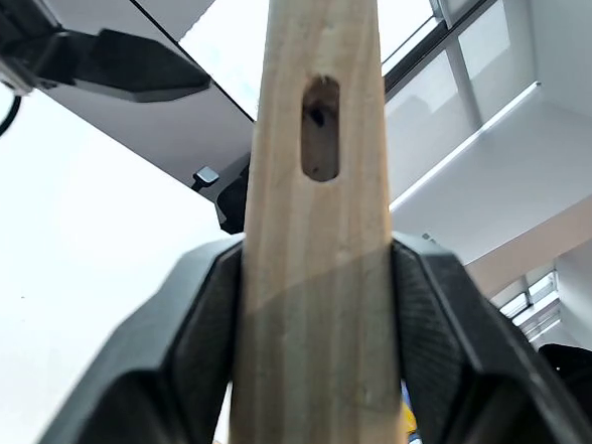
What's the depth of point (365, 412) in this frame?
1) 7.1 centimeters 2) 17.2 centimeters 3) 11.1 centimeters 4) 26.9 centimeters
1) 7.1 centimeters
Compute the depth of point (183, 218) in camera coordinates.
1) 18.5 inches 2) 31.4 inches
2) 31.4 inches
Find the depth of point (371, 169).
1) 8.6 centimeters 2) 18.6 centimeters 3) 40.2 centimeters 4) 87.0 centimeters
1) 8.6 centimeters
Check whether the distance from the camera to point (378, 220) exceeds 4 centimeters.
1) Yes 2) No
1) Yes
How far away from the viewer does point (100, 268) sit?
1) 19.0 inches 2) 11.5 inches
1) 19.0 inches
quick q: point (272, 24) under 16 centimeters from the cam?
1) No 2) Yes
2) Yes
